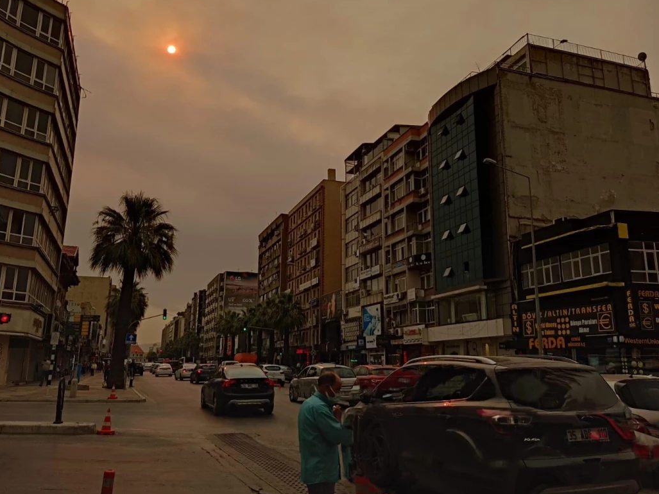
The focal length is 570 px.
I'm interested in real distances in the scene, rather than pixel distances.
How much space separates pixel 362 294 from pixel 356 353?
6677 millimetres

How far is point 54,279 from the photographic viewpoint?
4500 centimetres

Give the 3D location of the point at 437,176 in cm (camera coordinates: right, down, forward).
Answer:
(928, -603, 4904)

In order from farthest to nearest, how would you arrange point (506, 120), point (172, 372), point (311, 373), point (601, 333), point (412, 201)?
1. point (172, 372)
2. point (412, 201)
3. point (506, 120)
4. point (601, 333)
5. point (311, 373)

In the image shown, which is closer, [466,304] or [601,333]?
[601,333]

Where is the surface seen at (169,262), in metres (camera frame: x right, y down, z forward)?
(-9.30, 0.91, 33.30)

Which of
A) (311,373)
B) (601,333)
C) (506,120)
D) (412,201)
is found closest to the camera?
(311,373)

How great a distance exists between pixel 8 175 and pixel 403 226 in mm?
33500

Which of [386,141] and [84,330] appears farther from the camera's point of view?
[386,141]

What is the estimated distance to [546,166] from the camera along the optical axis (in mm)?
43686

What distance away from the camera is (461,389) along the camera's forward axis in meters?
6.62

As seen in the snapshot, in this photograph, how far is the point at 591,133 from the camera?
150 feet

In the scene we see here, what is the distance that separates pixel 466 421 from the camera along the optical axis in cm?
617

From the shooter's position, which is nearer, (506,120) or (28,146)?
(28,146)

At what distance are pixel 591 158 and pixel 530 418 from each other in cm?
4442

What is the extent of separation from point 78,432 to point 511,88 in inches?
1586

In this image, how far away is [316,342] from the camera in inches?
3081

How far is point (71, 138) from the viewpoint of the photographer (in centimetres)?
4684

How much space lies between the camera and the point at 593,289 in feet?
107

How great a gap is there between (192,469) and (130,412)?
10796 mm

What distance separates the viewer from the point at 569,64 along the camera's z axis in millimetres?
47664

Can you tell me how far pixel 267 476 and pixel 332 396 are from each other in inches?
180

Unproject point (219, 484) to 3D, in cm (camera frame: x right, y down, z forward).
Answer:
(-160, 346, 844)
